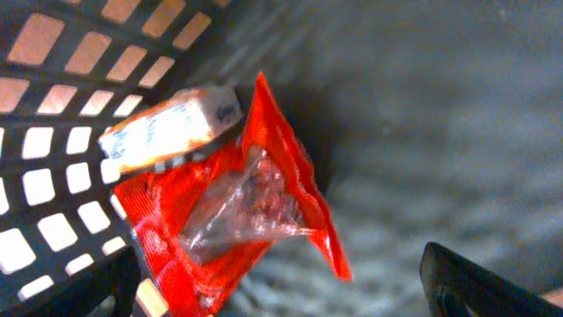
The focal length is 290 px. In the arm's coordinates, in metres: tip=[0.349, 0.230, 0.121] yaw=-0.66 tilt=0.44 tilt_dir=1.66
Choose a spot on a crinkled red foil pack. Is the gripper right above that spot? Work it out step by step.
Crinkled red foil pack: at (159, 196)
Spot straight below the gripper: (310, 213)
Offset right in the image ≈ -0.103 m
Offset up in the image ≈ -0.004 m
Image right, in the arm's axes = (cos(yaw), sin(yaw)) = (cos(-0.66), sin(-0.66)) = (0.790, -0.613)
Image up, in the arm's axes = (-sin(yaw), cos(yaw)) = (0.613, 0.790)
Move = offset right * image right + offset up * image up = -0.103 * (0.790, -0.613) + (-0.004) * (0.613, 0.790) = (-0.084, 0.060) m
New position = tip + move = (0.349, 0.230) + (-0.084, 0.060) = (0.265, 0.290) m
Length of the move = sqrt((-0.084)^2 + 0.060^2) = 0.103 m
Lined up (within 0.02 m)? 0.103 >= 0.02, so no
